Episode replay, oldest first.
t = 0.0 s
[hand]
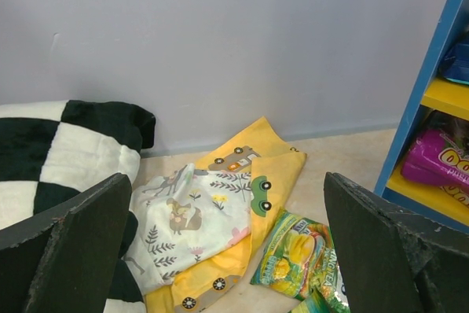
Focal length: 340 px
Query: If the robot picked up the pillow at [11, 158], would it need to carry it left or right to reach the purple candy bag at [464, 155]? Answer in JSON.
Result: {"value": "right"}
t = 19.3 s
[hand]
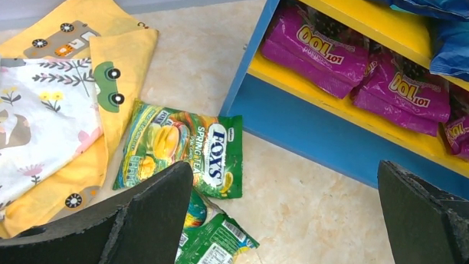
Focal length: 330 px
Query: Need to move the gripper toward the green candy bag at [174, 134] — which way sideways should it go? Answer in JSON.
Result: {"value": "left"}
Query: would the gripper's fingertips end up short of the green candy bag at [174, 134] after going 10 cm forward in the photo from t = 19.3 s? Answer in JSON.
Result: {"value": true}
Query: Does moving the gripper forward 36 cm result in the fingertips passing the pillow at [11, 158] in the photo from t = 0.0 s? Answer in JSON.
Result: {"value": true}
